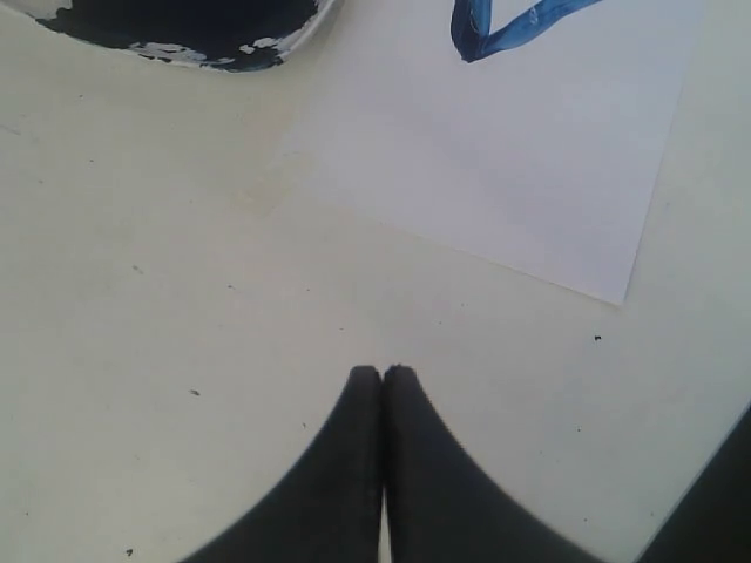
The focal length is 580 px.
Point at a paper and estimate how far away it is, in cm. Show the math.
Pixel: (499, 128)
Endpoints: (324, 60), (662, 152)
Span in pixels = sqrt((662 - 324)^2 + (152 - 60)^2) = 350 px
Physical span: about 20.6 cm
Distance = focal length * physical span / span in pixels = 580 * 20.6 / 350 = 34.1 cm
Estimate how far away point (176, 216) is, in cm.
33.4
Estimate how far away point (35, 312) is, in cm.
31.9
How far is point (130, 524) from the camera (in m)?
0.29
